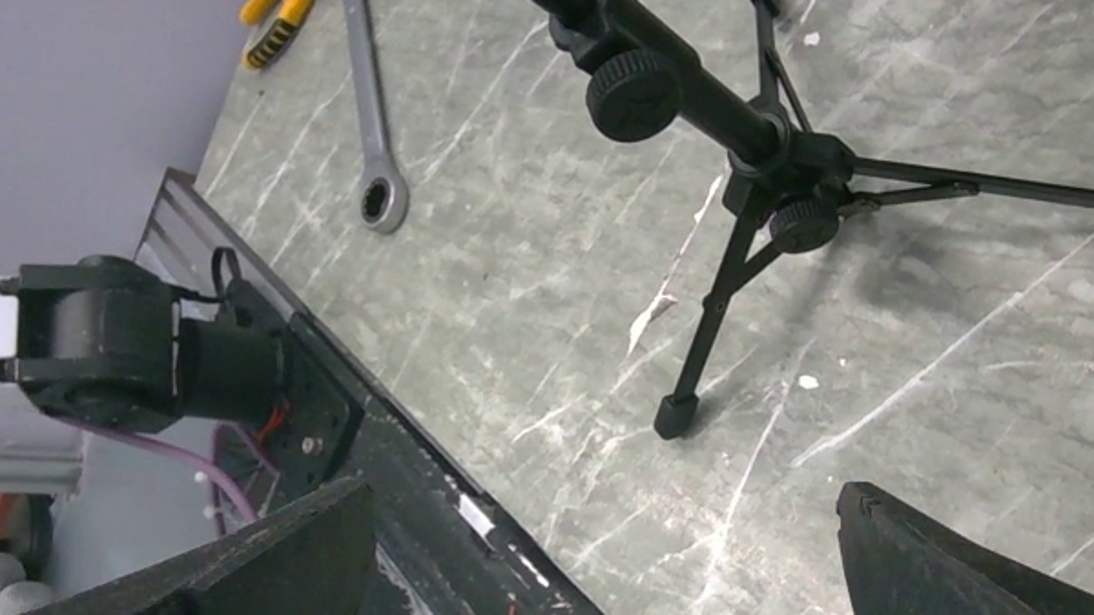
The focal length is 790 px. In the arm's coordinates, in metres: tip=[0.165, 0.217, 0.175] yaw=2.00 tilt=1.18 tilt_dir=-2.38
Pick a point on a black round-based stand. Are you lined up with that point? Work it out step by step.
Black round-based stand: pixel (653, 88)
Going straight down, the gripper lands at: (906, 520)
Gap right in the picture ≈ 0.002 m
Gap up in the picture ≈ 0.090 m
Picture right, in the arm's axes = (cos(yaw), sin(yaw)) = (cos(2.00), sin(2.00)) = (-0.416, 0.909)
Picture up, in the arm's axes = (-sin(yaw), cos(yaw)) = (-0.909, -0.416)
Move = gap right · picture right + gap up · picture up = 0.002 · (-0.416, 0.909) + 0.090 · (-0.909, -0.416) = (-0.083, -0.036) m
Target = tip + move = (0.165, 0.217) + (-0.083, -0.036) = (0.082, 0.181) m
Length of the move = √((-0.083)² + (-0.036)²) = 0.090 m
Lined up (within 0.02 m)? 0.090 ≥ 0.02, so no
